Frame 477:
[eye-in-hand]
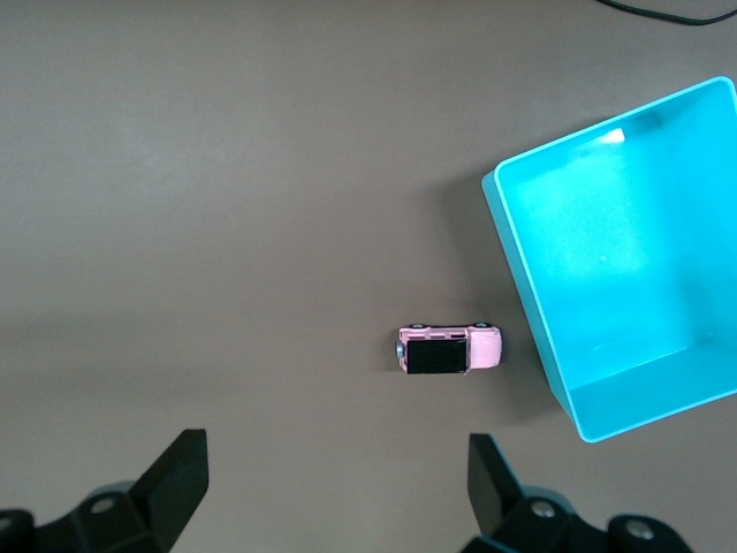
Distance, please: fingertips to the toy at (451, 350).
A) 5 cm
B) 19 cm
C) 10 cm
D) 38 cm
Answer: D
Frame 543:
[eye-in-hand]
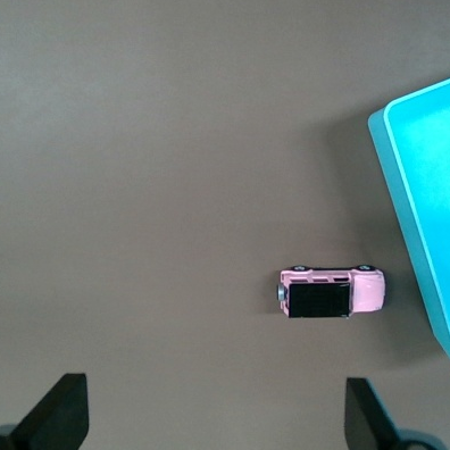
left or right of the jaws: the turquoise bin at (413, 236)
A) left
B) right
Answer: B
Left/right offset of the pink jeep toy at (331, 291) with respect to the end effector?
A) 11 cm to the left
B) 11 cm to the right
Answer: B
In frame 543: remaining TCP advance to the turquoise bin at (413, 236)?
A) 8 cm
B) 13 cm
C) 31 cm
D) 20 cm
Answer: C
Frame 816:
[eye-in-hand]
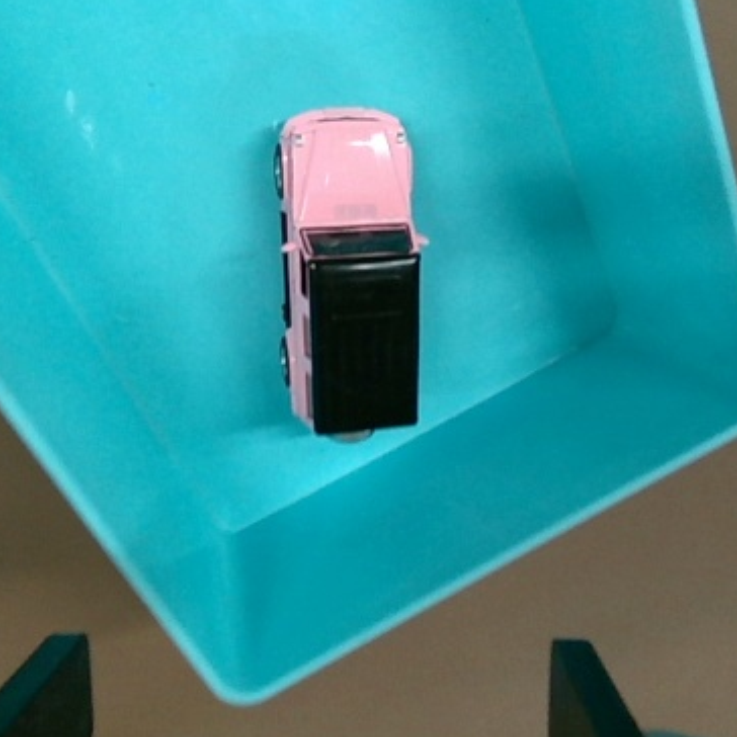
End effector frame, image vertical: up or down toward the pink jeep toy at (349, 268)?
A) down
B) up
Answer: B
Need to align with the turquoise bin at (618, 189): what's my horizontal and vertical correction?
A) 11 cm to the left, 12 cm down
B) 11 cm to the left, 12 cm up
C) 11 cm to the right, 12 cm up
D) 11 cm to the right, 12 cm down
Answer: C
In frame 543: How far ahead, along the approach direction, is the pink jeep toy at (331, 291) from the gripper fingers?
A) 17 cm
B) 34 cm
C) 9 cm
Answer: B
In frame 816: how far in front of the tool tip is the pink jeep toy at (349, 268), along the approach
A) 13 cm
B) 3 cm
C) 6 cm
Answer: A
